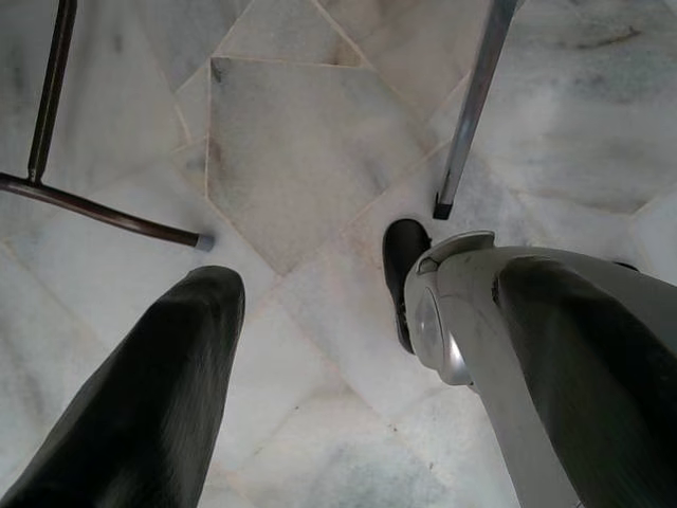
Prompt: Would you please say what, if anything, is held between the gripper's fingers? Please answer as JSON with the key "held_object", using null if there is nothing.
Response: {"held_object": null}

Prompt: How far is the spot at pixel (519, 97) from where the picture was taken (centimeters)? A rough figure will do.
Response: Approx. 59 cm

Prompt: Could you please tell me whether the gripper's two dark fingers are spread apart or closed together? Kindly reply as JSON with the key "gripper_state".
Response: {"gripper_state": "spread apart"}

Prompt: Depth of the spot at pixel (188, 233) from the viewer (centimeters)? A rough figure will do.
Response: Approx. 60 cm

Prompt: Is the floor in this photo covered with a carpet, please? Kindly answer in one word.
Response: No

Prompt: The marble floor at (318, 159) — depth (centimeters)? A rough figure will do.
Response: Approx. 61 cm

